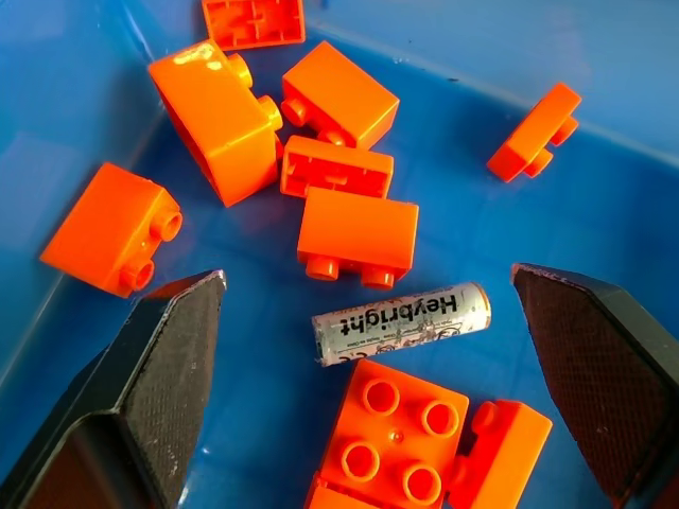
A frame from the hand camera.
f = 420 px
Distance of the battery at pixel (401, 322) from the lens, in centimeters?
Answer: The battery at pixel (401, 322) has a depth from the camera of 11.2 cm.
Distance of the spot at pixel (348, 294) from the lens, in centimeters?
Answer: The spot at pixel (348, 294) has a depth from the camera of 12.6 cm.
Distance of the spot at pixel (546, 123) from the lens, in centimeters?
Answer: The spot at pixel (546, 123) has a depth from the camera of 12.9 cm.
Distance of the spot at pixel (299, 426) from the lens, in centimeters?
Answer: The spot at pixel (299, 426) has a depth from the camera of 11.5 cm.
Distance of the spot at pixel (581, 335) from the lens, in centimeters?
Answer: The spot at pixel (581, 335) has a depth from the camera of 7.4 cm.
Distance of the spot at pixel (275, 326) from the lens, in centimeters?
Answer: The spot at pixel (275, 326) has a depth from the camera of 12.2 cm.
